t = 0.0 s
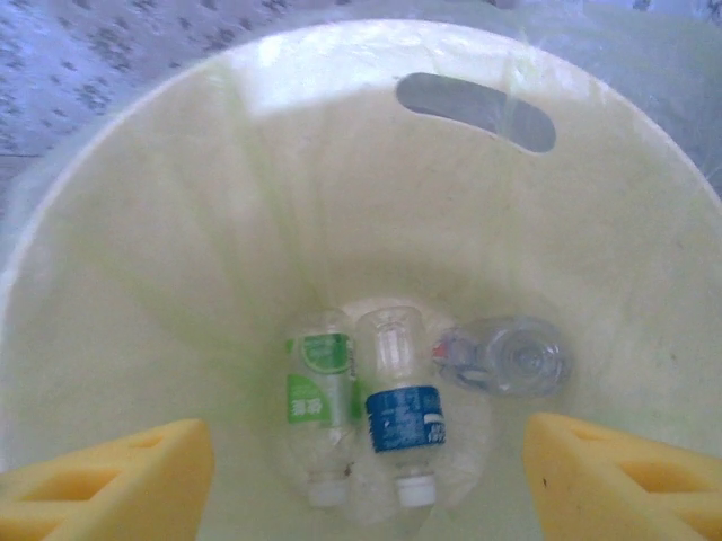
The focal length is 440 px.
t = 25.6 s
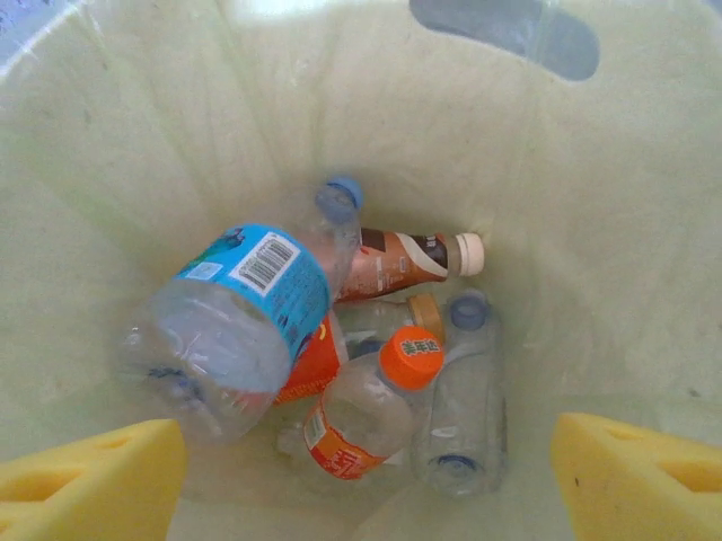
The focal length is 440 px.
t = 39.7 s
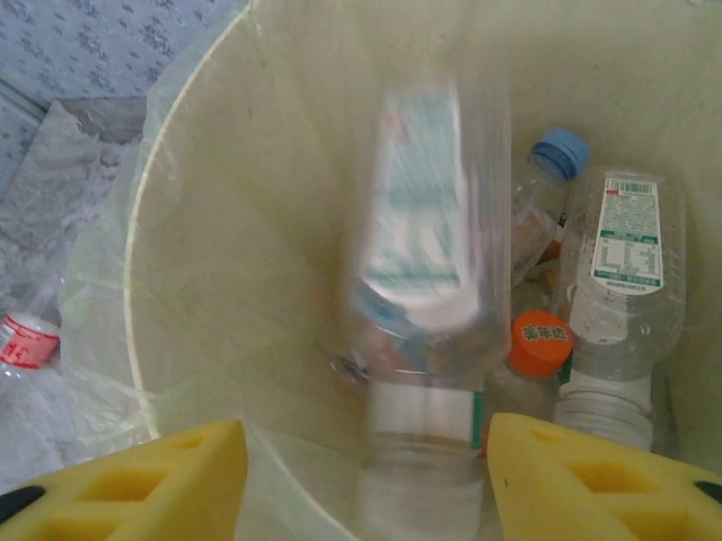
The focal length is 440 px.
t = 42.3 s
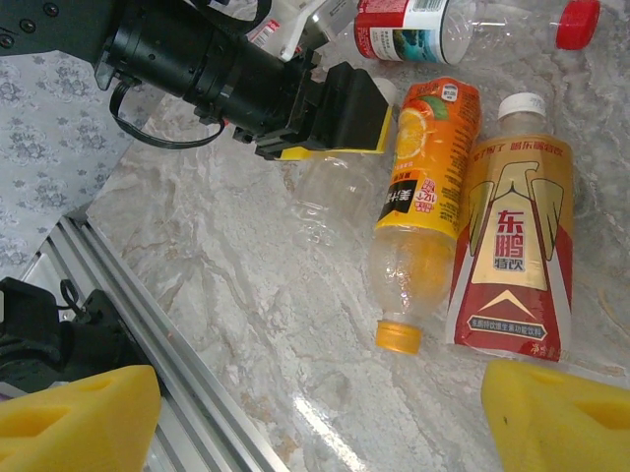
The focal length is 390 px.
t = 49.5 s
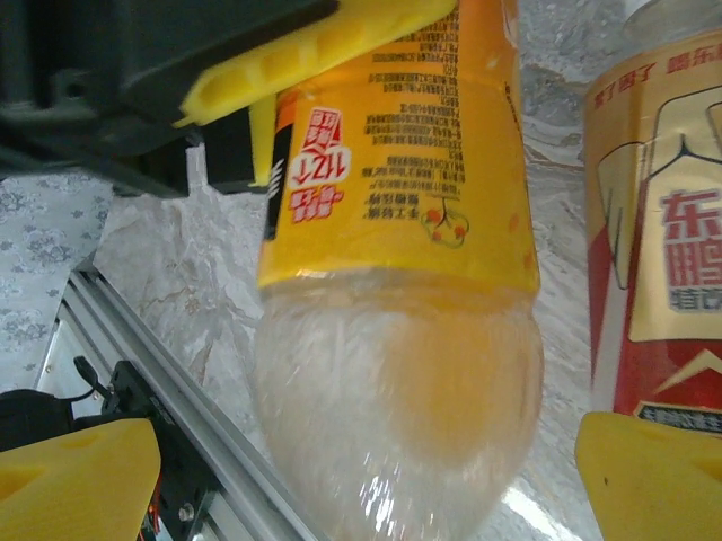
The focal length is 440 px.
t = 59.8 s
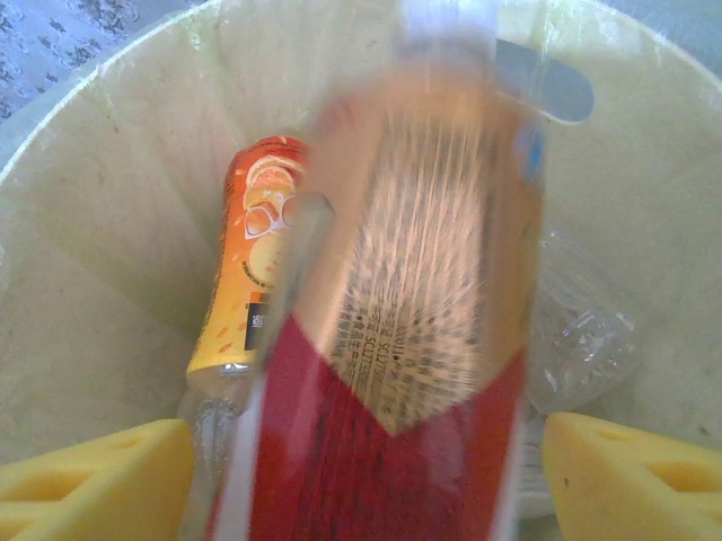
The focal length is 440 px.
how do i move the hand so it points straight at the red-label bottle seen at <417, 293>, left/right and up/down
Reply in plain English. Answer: Go 1.0 cm right and 2.9 cm up.
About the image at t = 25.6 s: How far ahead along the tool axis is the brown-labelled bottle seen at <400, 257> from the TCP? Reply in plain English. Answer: 22.1 cm from the fingertips.
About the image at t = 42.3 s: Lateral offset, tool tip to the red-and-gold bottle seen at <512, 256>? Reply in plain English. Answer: My estimate is 11.0 cm right.
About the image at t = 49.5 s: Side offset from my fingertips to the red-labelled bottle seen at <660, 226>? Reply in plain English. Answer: 9.3 cm right, approximately.
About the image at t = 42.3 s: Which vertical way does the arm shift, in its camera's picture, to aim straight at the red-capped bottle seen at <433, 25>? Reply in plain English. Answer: Up, in the image.
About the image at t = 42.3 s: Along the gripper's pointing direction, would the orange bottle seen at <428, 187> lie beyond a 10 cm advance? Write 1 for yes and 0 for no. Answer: 1
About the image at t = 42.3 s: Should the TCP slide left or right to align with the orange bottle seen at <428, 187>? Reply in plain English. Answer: The orange bottle seen at <428, 187>? right.
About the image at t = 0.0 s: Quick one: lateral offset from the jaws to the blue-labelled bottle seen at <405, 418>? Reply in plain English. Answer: 3.5 cm right, more or less.
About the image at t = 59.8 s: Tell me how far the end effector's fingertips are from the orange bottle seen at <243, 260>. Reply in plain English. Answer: I'd put it at 11.4 cm.
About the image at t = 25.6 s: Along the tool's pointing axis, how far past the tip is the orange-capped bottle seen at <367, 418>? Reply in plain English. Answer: The orange-capped bottle seen at <367, 418> is 10.1 cm ahead.
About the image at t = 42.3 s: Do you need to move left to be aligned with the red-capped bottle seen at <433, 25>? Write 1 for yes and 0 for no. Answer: 0
